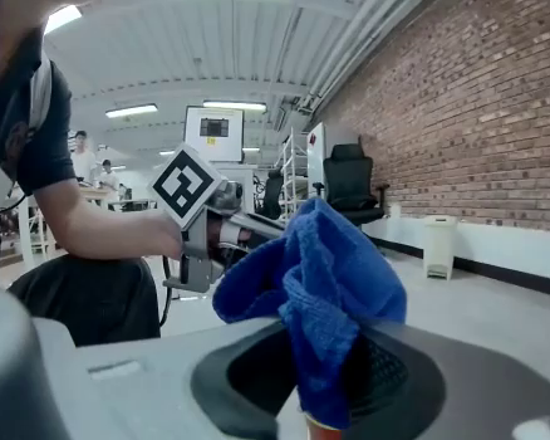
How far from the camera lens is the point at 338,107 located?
2.805m

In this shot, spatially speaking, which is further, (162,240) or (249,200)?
(249,200)

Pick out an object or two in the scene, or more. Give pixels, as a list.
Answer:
- cloth (318, 275)

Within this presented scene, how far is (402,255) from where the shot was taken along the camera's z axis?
145.7cm

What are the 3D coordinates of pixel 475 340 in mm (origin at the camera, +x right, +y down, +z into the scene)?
(677, 448, 364)

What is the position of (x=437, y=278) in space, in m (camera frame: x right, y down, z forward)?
(1.025, 0.393, 0.904)

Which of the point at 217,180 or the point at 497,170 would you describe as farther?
the point at 497,170

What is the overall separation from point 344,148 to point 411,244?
1.178 meters

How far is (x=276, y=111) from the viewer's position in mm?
4300

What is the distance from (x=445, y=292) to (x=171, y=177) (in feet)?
4.056

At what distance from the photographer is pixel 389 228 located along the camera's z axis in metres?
1.756

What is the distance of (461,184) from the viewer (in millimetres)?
933

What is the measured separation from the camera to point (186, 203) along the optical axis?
0.190 m

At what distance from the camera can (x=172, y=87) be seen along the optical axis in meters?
3.001

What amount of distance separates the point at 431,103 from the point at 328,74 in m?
1.896

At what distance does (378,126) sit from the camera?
1847mm

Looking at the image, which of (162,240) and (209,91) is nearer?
(162,240)

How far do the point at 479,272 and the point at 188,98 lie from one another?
5.107 metres
